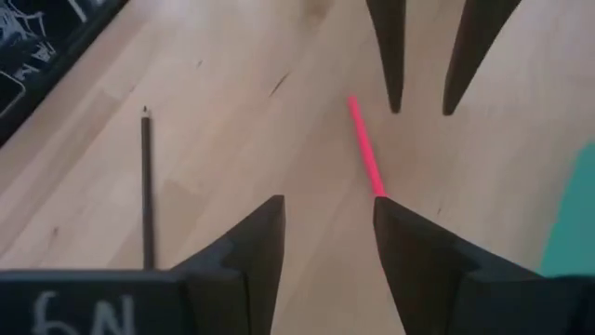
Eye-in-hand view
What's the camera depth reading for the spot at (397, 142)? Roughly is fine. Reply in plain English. The spot at (397, 142) sits 241 millimeters from the camera.
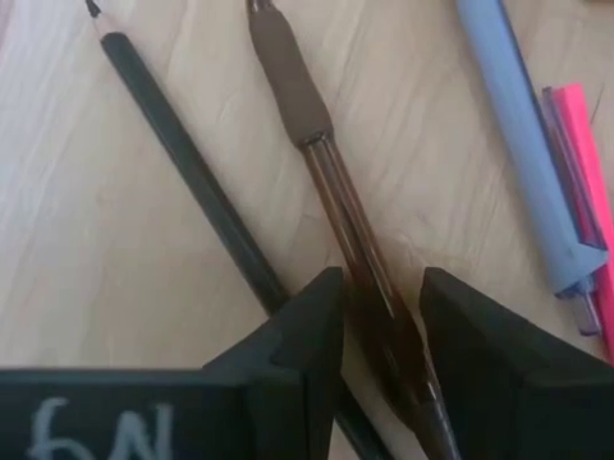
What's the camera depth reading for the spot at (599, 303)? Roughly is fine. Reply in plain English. The spot at (599, 303) sits 81 millimeters from the camera.
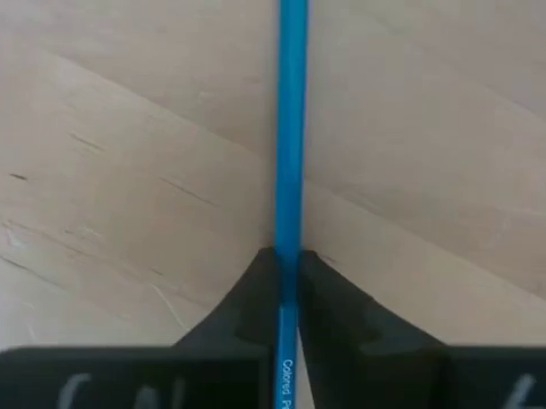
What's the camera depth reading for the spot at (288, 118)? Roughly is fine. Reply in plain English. The spot at (288, 118) sits 84 millimeters from the camera.
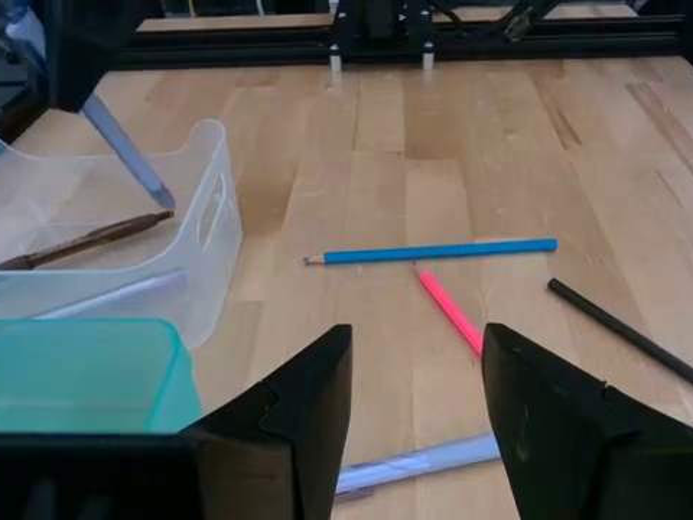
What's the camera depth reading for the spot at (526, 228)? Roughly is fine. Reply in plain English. The spot at (526, 228) sits 330 millimeters from the camera.
